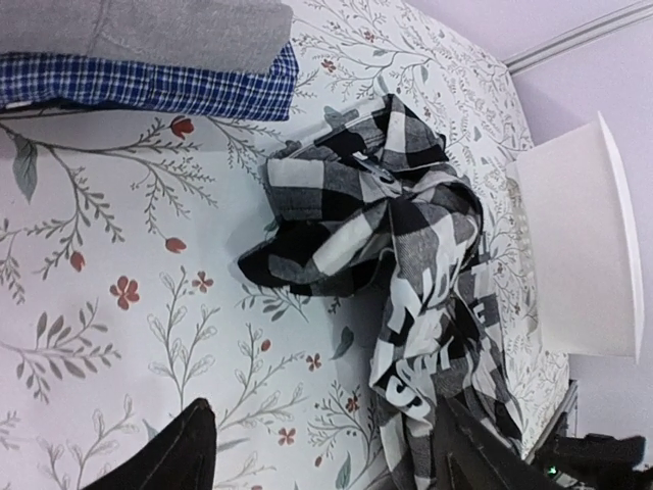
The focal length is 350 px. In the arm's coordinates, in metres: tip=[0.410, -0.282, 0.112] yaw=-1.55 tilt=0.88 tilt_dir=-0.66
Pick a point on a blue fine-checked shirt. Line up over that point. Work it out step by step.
Blue fine-checked shirt: at (42, 77)
Spot straight below the gripper: (205, 364)
Offset right in the picture ≈ -0.102 m
Offset up in the picture ≈ 0.114 m
Picture right, in the arm's axes = (cos(yaw), sin(yaw)) = (cos(-1.55), sin(-1.55)) = (0.021, -1.000)
Picture up, in the arm's axes = (-sin(yaw), cos(yaw)) = (1.000, 0.021)
Move = offset right × picture right + offset up × picture up = -0.102 × (0.021, -1.000) + 0.114 × (1.000, 0.021) = (0.112, 0.104) m
New position = tip + move = (0.410, -0.282) + (0.112, 0.104) = (0.522, -0.178) m
Distance to move = √(0.112² + 0.104²) = 0.153 m
Already lined up (within 0.02 m)? 0.153 ≥ 0.02, so no
